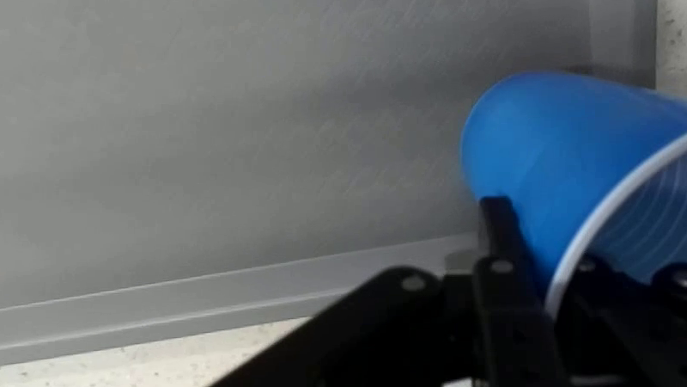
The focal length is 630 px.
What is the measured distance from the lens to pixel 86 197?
0.913ft

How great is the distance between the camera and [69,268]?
294mm

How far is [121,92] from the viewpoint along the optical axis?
10.14 inches

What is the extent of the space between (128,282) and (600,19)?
235mm

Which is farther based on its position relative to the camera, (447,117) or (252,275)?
(252,275)

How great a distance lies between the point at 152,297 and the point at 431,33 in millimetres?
172

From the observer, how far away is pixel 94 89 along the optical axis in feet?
0.843

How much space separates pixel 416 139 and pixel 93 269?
15.7cm

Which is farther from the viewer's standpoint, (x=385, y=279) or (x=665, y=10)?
(x=665, y=10)

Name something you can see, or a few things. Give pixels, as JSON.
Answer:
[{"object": "bright blue plastic cup", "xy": [552, 144]}]

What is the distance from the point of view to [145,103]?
10.21 inches

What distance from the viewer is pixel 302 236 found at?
28.6 centimetres

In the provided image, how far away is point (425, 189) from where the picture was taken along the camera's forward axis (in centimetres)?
27.5

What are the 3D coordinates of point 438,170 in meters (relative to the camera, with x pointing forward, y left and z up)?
(0.271, -0.042, 0.010)

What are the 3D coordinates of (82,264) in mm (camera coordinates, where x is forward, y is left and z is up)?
(293, 116, -32)

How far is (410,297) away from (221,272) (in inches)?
7.54

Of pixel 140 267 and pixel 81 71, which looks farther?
pixel 140 267

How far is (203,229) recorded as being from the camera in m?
0.285
